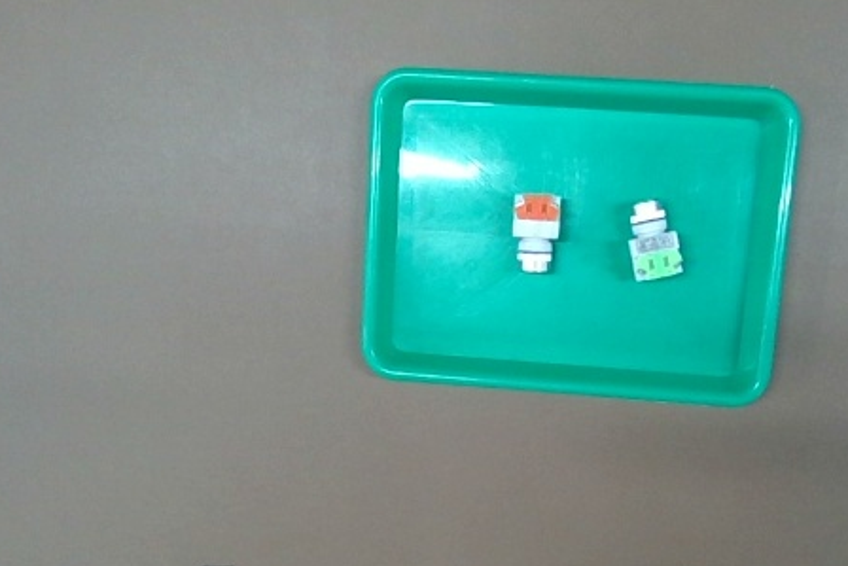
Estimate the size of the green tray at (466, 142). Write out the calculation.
Physical span ≈ 33.7 cm
Opposite edges: (369, 220), (784, 249)
Span in pixels = √((784 - 369)² + (249 - 220)²) = 416 px
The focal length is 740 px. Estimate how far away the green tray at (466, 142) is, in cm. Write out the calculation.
Distance = focal length · physical span / span in pixels = 740 · 33.7 / 416 = 59.9 cm
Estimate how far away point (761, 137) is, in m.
0.59
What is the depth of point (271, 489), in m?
0.66
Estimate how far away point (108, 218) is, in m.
0.64
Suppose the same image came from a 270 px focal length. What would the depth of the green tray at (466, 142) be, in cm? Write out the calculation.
Distance = focal length · physical span / span in pixels = 270 · 33.7 / 416 = 21.9 cm
